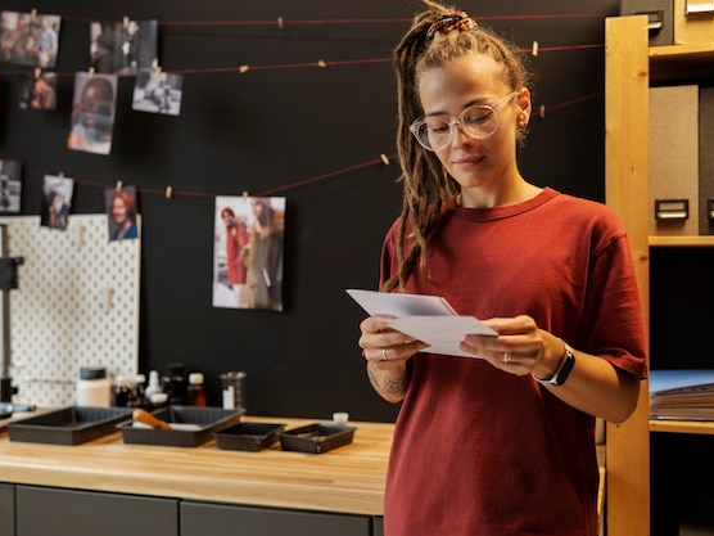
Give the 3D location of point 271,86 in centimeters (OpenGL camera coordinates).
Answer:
(-27, 58, -251)

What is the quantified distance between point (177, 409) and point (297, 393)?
1.23ft

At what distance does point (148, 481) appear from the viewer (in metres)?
1.89

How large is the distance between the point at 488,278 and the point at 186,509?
1.03 metres

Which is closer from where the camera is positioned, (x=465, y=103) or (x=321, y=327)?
(x=465, y=103)

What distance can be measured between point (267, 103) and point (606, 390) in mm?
1624

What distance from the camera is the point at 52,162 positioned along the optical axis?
9.03 feet

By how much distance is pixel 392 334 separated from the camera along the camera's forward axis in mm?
1276

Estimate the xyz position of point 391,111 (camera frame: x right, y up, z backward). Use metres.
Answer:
(0.10, 0.48, -2.38)

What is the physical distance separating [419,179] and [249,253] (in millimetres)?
1116

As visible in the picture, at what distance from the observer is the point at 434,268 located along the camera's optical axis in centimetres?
136

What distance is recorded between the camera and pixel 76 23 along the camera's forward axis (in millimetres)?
2719

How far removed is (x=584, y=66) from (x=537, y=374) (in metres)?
1.32

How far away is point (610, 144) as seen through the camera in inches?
68.4

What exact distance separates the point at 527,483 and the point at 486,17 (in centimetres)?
150

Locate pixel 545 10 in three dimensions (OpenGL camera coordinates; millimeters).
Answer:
(537, 734, -2237)

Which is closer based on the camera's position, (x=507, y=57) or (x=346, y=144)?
(x=507, y=57)

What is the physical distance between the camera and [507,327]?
1108 millimetres

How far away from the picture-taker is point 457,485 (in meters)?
1.27

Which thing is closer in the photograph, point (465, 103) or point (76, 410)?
point (465, 103)

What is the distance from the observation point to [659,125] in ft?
5.89
